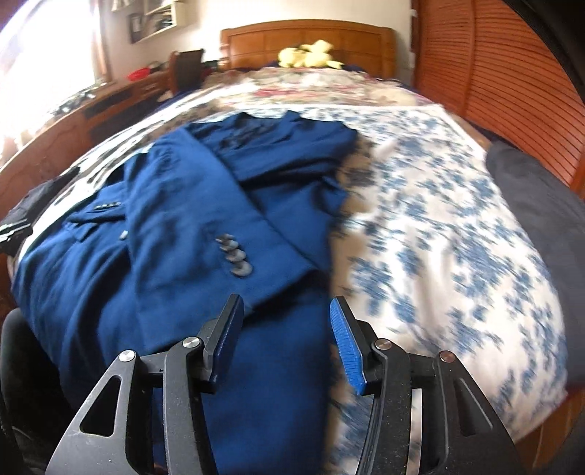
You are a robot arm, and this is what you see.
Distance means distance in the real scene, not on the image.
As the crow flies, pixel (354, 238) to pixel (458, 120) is 607 mm.
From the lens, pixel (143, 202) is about 246 mm away.
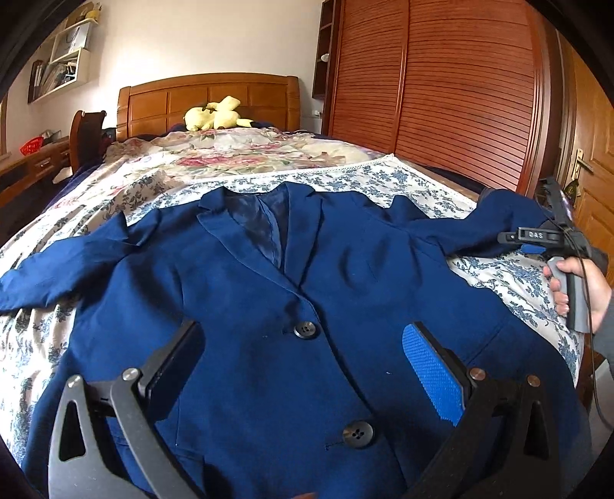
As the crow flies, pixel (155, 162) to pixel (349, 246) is 930 mm.
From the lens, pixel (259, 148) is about 1075 mm away.
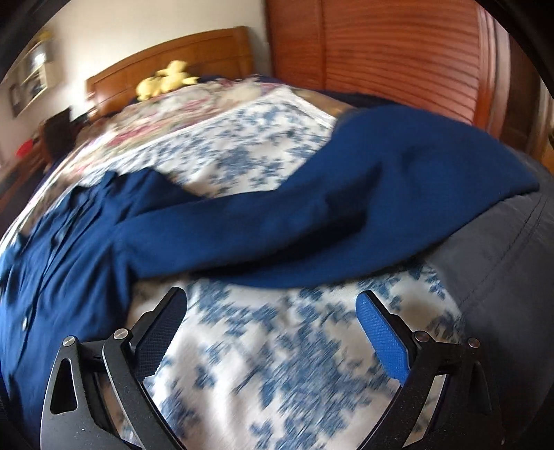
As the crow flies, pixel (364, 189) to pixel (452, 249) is 72 mm.
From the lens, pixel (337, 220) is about 136 mm away.
